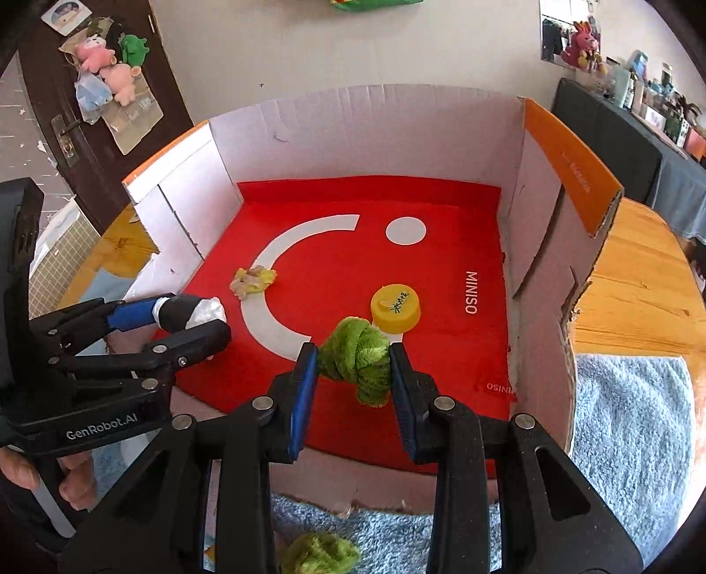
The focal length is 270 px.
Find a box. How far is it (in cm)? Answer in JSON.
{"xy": [569, 176], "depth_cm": 8.4}
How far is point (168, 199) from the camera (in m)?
0.188
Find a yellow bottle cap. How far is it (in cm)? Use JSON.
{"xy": [396, 307], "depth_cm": 15.7}
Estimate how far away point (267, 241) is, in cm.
23.7
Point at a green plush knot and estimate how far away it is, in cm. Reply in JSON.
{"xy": [357, 355], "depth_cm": 10.6}
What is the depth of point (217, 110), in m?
1.144
